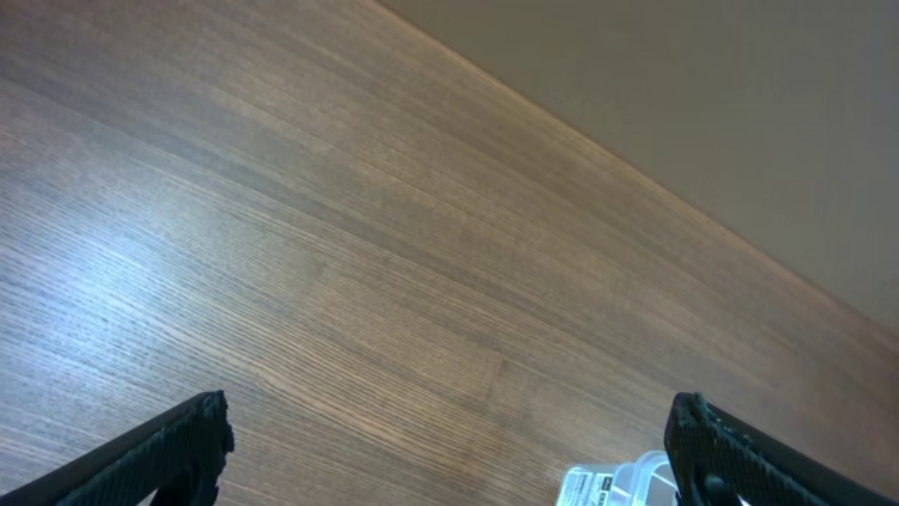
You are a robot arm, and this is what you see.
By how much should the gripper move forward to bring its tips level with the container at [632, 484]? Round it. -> 12 centimeters
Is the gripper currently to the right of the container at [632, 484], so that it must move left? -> No
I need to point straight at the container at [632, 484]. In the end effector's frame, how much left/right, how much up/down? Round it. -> Right 11 centimeters and down 18 centimeters
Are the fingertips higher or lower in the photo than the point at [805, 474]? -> Higher
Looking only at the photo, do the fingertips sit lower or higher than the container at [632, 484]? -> Higher
